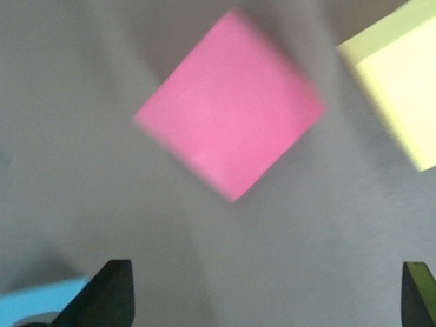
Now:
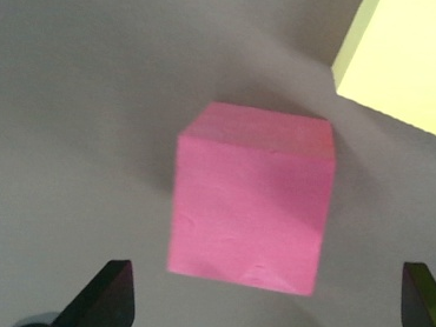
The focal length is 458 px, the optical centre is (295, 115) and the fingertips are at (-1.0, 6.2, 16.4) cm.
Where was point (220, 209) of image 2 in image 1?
[214, 92]
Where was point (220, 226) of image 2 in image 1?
[205, 105]
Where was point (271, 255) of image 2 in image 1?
[227, 153]
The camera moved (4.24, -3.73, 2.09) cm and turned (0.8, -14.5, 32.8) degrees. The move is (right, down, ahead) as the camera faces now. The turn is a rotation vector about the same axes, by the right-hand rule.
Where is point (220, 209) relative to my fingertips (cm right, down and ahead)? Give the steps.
Match in image 1: (214, 92)
Lens distortion: small
Without the rotation = (214, 92) rotated by (-0.8, 14.5, -32.8) degrees = (327, 113)
Shift in x = 327 - 220 = 107 px
Pixels from centre = 327 - 295 = 32 px
Depth = (focal length × move right - pixels from centre × move ahead) / shift = (458 × 4.24 - 32 × 2.09) / 107 = (1941.92 - 66.88) / 107 = 1875.04 / 107 = 17.5 cm
Right of the camera = (x - centre x) × depth / focal length = (220 - 295) × 17.5 / 458 = -2.9 cm
Down from the camera = (y - centre y) × depth / focal length = (209 - 115) × 17.5 / 458 = 3.6 cm
From the fingertips = (right, down, depth) - fingertips = (-2.9, 3.6, 17.5) - (-1.0, 6.2, 16.4) = (-1.9, -2.6, 1.1) cm
Would closing now pinch that exact spot? no
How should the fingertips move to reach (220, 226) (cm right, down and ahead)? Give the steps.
Match in image 1: (205, 105)
Lens distortion: small
Without the rotation = (205, 105) rotated by (-0.8, 14.5, -32.8) degrees = (326, 129)
Shift in x = 326 - 220 = 106 px
Pixels from centre = 326 - 295 = 31 px
Depth = (focal length × move right - pixels from centre × move ahead) / shift = (458 × 4.24 - 31 × 2.09) / 106 = (1941.92 - 64.79) / 106 = 1877.13 / 106 = 17.7 cm
Right of the camera = (x - centre x) × depth / focal length = (220 - 295) × 17.7 / 458 = -2.9 cm
Down from the camera = (y - centre y) × depth / focal length = (226 - 115) × 17.7 / 458 = 4.3 cm
From the fingertips = (right, down, depth) - fingertips = (-2.9, 4.3, 17.7) - (-1.0, 6.2, 16.4) = (-1.9, -1.9, 1.3) cm
Would closing now pinch that exact spot? no
